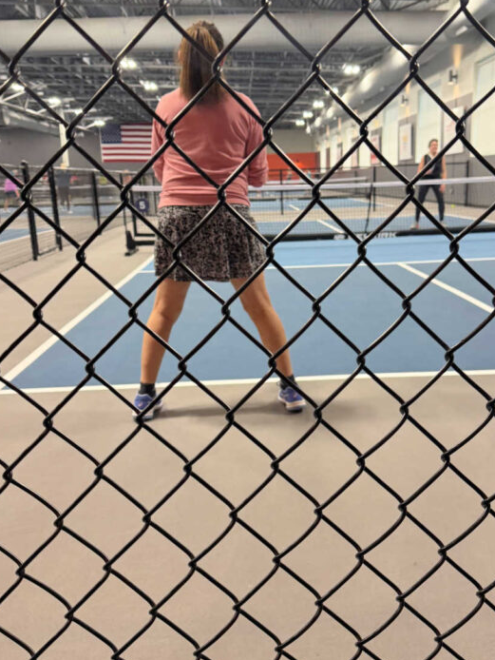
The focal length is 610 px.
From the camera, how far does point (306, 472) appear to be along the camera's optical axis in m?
2.32

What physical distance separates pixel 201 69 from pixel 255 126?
360 millimetres

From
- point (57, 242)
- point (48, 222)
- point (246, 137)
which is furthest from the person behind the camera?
point (57, 242)

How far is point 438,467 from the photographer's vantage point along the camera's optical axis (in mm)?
2297

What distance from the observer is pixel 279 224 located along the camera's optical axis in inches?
476

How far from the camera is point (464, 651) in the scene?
1.45 meters

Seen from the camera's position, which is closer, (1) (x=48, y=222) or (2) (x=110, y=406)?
(1) (x=48, y=222)

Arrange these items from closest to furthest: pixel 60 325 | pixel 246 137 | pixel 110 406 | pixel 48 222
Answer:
pixel 48 222
pixel 246 137
pixel 110 406
pixel 60 325

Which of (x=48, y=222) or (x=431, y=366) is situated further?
(x=431, y=366)

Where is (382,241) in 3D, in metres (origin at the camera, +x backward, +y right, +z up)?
(-9.13, 2.02, 1.32)

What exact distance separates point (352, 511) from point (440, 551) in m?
1.01

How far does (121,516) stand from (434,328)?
108 inches

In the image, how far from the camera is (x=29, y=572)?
184cm

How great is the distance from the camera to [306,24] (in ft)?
44.3

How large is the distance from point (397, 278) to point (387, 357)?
270 centimetres

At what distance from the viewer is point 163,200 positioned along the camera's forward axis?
2529mm

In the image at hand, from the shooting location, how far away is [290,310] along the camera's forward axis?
488 centimetres

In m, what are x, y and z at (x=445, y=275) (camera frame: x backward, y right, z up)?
(-5.93, 1.93, 0.53)

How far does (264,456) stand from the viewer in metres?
2.44

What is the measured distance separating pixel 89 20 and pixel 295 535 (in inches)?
582

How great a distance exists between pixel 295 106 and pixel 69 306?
97.9ft

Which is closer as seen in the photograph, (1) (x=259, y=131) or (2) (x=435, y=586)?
(2) (x=435, y=586)

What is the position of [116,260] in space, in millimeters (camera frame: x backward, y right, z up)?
(-8115, -1699, 904)
